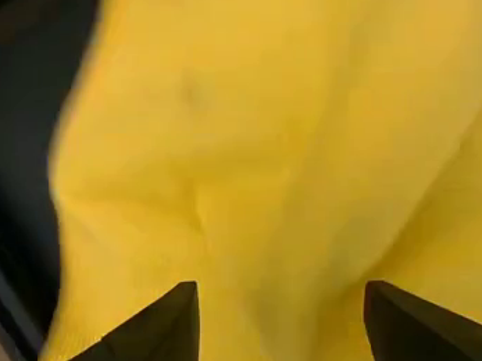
- How far are the pincers' tips from the yellow cloth at pixel (x=335, y=132)? No need to be exact.
- 5 centimetres
